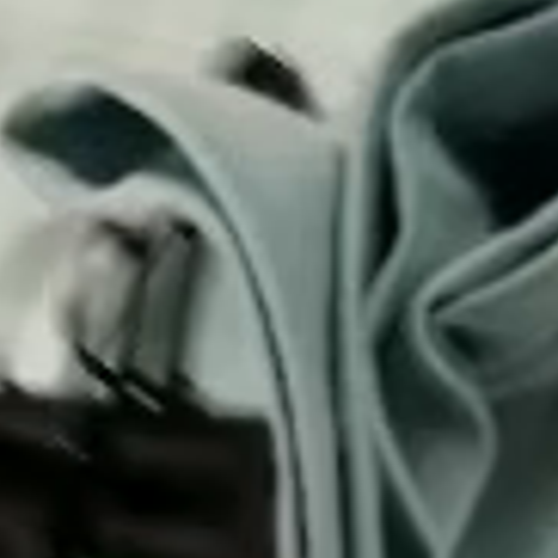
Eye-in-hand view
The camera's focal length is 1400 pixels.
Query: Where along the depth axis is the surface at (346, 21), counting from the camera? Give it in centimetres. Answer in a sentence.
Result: The surface at (346, 21) lies at roughly 57.4 centimetres from the camera.
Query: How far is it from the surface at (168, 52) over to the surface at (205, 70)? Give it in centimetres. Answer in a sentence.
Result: The surface at (168, 52) and the surface at (205, 70) are 2.3 centimetres apart.
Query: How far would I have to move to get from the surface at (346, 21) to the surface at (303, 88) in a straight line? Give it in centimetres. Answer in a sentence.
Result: Measured point to point, the surface at (346, 21) and the surface at (303, 88) are 3.2 centimetres apart.
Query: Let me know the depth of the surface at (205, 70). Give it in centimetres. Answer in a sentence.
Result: From the lens, the surface at (205, 70) is about 60.9 centimetres away.
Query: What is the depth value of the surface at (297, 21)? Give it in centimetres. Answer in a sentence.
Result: Relative to the camera, the surface at (297, 21) sits at a depth of 58.7 centimetres.
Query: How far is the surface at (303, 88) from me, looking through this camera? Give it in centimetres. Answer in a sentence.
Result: The distance between the camera and the surface at (303, 88) comes out to 57.7 centimetres.
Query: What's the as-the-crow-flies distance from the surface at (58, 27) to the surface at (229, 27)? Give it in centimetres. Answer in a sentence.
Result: Measured in 3D, the distance from the surface at (58, 27) to the surface at (229, 27) is 9.7 centimetres.
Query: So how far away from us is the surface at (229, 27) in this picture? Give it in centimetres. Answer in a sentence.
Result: From the viewpoint of this photo, the surface at (229, 27) is 60.6 centimetres away.
